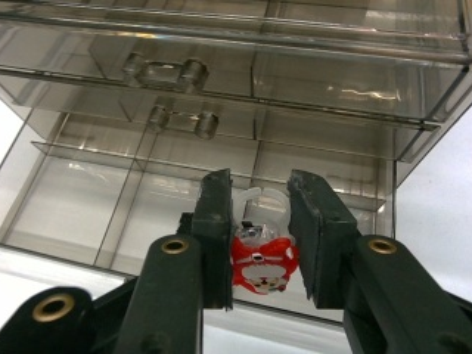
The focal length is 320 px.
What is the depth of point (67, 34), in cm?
13.2
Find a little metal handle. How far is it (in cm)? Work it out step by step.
Position in the image: (174, 77)
Edge pixels: (123, 69), (206, 77)
Span in pixels = √((206 - 123)² + (77 - 69)²) = 83 px
Real span ≈ 3.4 cm
Distance = focal length × real span / span in pixels = 320 × 3.4 / 83 = 13.1 cm
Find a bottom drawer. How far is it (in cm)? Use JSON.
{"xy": [92, 191], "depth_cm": 20.6}
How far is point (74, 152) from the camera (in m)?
0.219
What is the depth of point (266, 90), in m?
0.135
